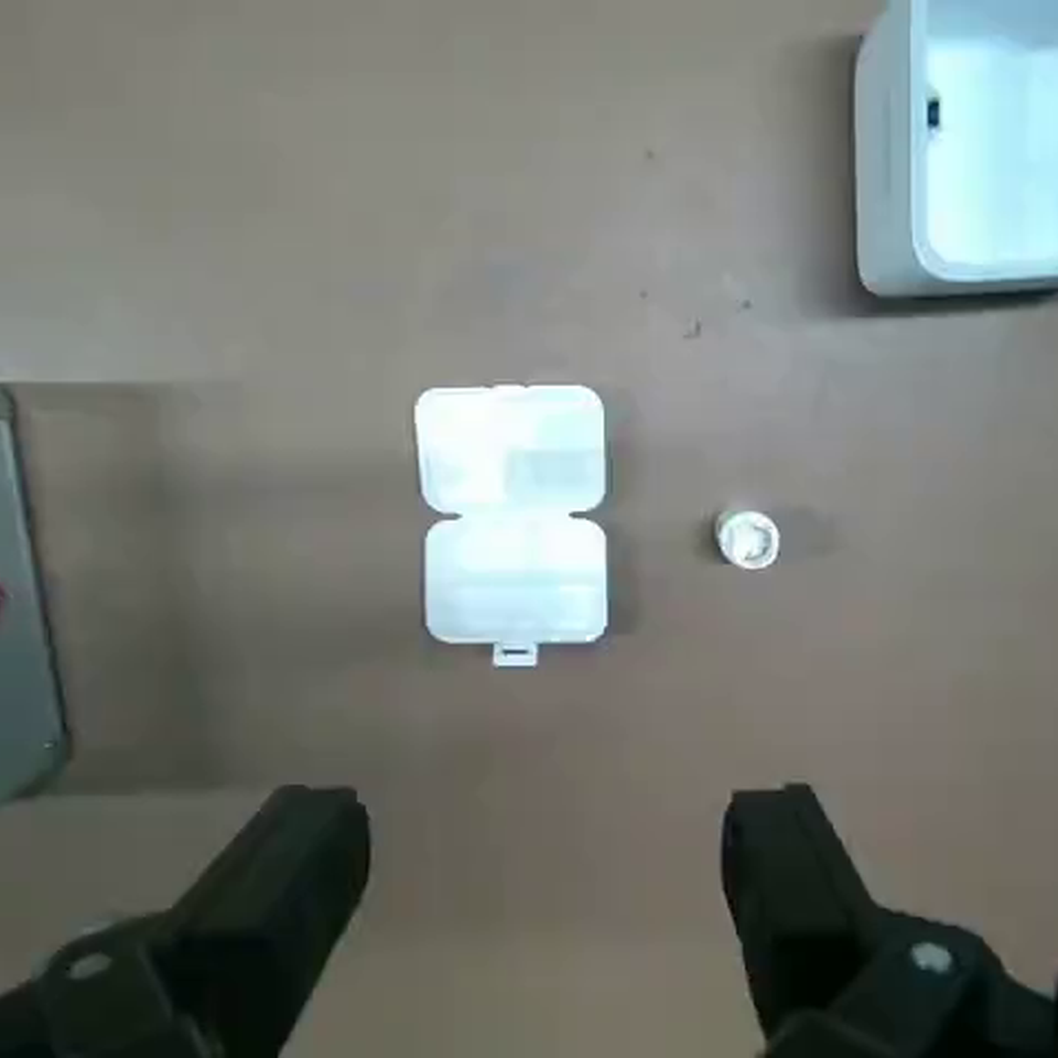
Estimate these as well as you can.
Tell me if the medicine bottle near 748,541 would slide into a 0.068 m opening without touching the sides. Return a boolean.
True

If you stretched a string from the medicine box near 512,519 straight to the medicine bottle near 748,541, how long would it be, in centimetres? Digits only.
14.1

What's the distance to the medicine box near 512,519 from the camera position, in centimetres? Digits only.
51.5

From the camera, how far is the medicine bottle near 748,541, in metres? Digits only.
0.486

